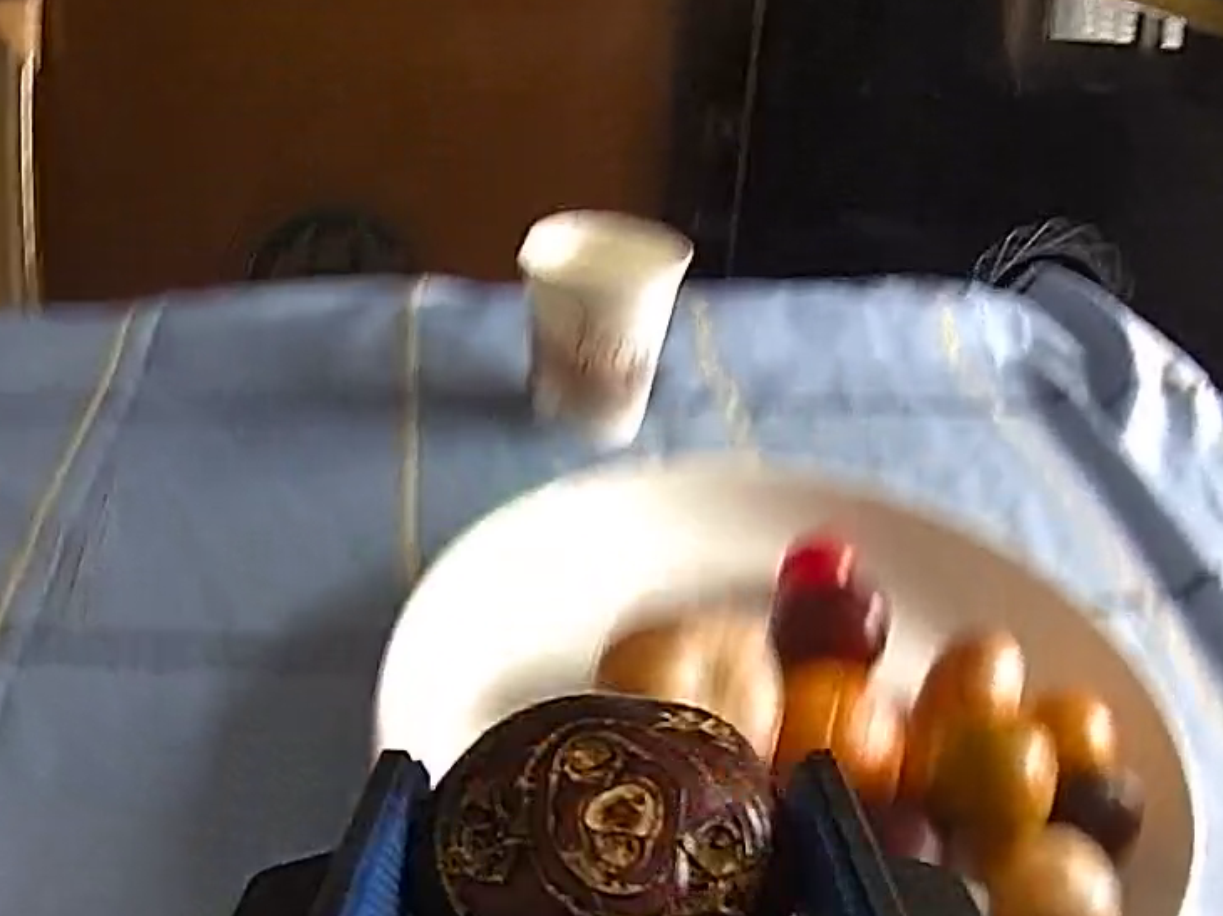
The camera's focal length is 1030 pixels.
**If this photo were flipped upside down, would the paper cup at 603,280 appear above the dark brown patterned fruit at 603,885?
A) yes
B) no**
B

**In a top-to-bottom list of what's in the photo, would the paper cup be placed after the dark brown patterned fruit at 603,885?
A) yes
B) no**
B

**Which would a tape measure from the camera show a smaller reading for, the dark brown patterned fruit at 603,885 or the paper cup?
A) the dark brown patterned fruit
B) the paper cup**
A

